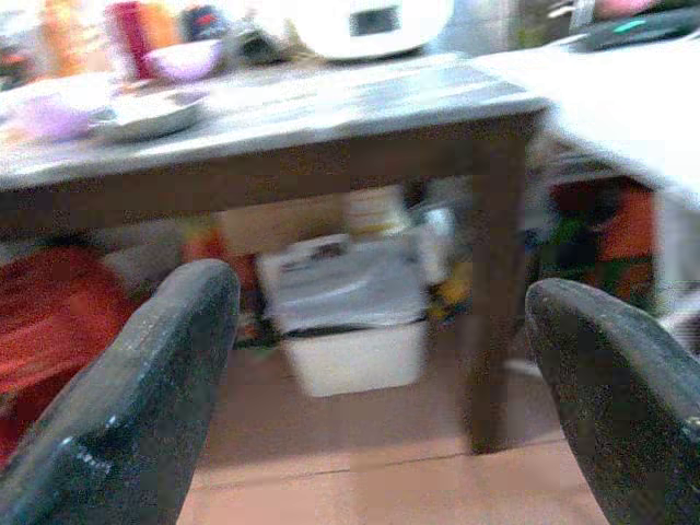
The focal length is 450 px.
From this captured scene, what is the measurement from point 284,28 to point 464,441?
0.988 meters

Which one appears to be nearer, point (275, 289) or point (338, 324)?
point (338, 324)

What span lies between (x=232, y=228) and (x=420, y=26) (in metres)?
0.604

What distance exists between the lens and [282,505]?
0.876m

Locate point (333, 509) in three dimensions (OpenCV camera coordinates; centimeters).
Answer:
(-3.6, 48.0, 85.8)

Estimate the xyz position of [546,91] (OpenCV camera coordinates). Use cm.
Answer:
(22.0, -19.3, 49.9)

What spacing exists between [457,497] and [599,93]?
0.735 metres

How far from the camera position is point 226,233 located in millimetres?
1084

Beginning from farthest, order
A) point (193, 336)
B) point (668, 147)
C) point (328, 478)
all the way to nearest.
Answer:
1. point (328, 478)
2. point (668, 147)
3. point (193, 336)

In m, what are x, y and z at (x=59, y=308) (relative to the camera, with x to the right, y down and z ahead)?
(-0.515, 0.083, 0.782)

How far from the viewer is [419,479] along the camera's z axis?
2.890ft

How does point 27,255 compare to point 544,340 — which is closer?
point 544,340

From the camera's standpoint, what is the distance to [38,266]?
88.1 cm

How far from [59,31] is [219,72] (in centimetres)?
32.7

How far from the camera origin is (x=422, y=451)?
929mm

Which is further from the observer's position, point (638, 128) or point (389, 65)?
point (389, 65)

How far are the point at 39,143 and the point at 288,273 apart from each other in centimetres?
56.9

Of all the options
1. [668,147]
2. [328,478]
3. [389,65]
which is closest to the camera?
[668,147]

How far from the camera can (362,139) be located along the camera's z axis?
0.511 metres

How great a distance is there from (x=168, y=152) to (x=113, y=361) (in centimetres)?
48.2

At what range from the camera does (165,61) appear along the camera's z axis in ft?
2.870

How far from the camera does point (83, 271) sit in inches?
33.50

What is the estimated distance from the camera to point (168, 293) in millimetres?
80
